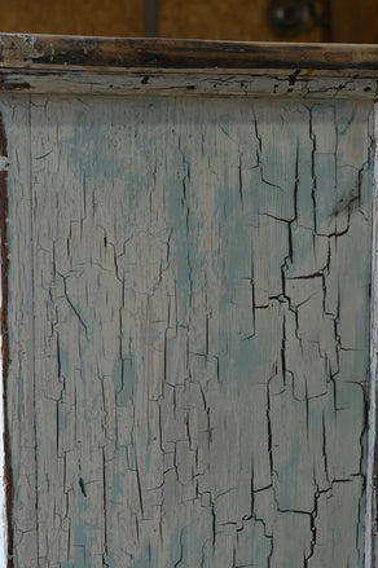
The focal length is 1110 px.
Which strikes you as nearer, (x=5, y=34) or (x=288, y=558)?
(x=5, y=34)

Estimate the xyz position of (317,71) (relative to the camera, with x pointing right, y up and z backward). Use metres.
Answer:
(0.15, 0.25, -1.36)

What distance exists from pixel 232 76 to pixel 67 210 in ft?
0.82

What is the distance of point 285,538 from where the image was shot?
142 centimetres

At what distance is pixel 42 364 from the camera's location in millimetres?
1253

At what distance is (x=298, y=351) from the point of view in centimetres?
141

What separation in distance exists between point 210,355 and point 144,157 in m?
0.25

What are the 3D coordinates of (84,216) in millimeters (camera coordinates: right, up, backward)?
(-120, 77, -1271)

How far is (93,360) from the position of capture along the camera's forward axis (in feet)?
4.23

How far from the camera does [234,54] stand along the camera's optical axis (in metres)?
1.30

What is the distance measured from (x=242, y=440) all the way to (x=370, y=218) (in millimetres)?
325

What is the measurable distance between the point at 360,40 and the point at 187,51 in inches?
408

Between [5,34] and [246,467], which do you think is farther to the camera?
[246,467]

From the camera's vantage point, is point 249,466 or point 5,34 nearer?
point 5,34

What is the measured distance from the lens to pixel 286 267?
1.40 metres

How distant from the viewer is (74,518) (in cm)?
129

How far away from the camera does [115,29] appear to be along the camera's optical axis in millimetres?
9958

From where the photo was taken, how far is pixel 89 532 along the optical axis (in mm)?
1297

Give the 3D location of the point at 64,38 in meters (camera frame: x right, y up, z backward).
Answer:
(-0.13, 0.26, -1.19)

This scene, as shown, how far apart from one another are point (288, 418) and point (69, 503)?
31 cm

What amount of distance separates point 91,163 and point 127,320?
0.19 m
